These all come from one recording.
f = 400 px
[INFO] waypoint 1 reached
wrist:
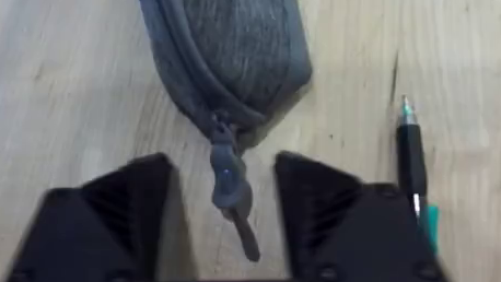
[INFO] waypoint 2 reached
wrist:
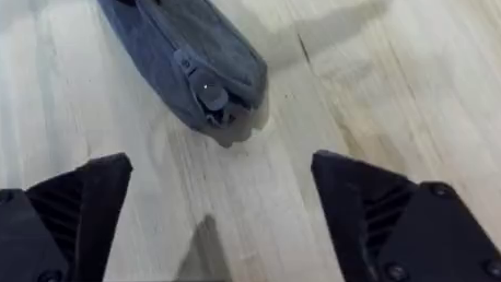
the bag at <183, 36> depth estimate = 271 mm
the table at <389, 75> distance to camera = 330 mm
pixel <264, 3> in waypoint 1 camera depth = 186 mm
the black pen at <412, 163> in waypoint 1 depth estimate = 196 mm
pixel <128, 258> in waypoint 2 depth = 320 mm
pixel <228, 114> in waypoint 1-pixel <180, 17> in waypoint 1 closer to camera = pixel <180, 17> in waypoint 1
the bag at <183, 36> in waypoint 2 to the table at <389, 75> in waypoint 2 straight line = 169 mm
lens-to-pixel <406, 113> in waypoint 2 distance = 319 mm
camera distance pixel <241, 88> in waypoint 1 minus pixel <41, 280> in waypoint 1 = 72 mm
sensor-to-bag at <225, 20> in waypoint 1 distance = 166 mm
